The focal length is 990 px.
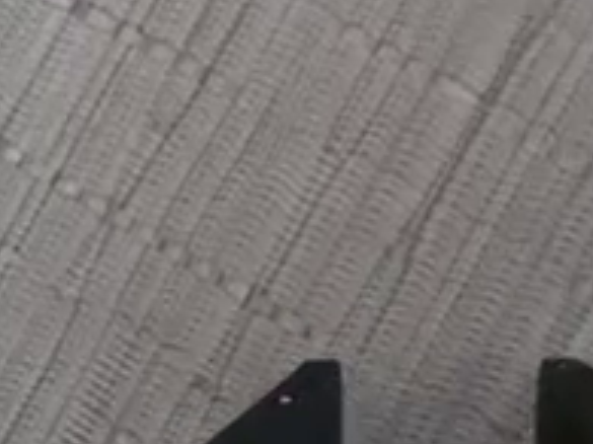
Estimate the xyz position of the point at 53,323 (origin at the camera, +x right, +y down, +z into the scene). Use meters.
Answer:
(-0.029, 0.012, 0.120)

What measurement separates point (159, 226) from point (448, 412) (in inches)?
1.59

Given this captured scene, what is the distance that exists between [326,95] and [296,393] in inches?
1.56

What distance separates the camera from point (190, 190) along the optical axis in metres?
0.119

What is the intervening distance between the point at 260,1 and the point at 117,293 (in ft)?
0.128

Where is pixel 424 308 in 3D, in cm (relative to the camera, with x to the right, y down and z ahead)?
(1.5, 1.0, 11.4)

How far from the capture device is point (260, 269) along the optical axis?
11.7 centimetres

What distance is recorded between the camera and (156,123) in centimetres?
12.0

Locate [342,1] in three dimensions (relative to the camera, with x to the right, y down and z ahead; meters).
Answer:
(0.006, -0.026, 0.118)

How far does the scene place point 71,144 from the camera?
0.121 m

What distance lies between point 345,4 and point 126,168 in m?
0.033

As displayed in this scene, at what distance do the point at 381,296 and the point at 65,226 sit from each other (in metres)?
0.039

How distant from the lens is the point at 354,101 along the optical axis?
0.117m

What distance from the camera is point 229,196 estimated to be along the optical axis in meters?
0.118

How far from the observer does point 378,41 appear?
0.117 m

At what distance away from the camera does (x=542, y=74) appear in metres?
0.114

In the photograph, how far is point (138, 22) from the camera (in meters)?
0.121

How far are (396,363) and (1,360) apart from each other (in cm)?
4.8
